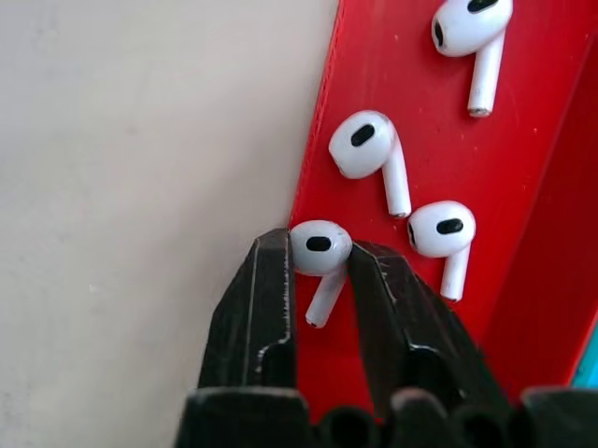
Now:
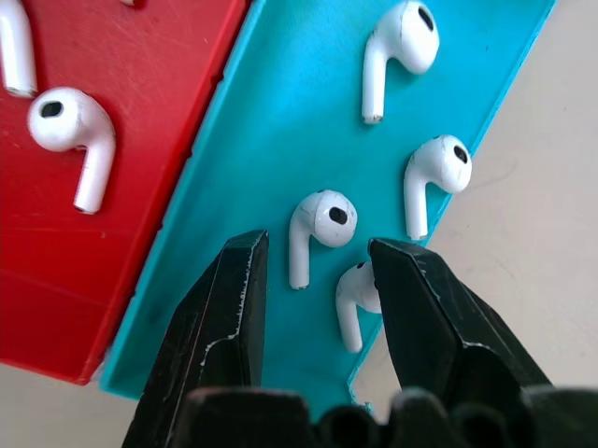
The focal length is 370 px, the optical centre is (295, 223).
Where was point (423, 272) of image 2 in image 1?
on the gripper
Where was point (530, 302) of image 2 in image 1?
out of view
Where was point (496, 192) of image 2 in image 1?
out of view
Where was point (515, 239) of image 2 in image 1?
out of view
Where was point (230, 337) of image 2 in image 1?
on the gripper
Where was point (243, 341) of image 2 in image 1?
on the gripper
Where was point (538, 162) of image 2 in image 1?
out of view
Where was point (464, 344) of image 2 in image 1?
on the gripper
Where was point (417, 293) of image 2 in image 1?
on the gripper
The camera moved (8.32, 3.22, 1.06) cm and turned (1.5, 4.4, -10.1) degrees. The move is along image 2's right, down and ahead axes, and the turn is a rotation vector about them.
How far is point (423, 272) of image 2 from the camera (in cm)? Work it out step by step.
Same point in image 1: it moves with the camera, so can't triangulate
Depth ≈ 7.5 cm
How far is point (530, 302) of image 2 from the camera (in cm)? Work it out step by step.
Same point in image 1: out of view, so can't triangulate
Depth ≈ 12.9 cm
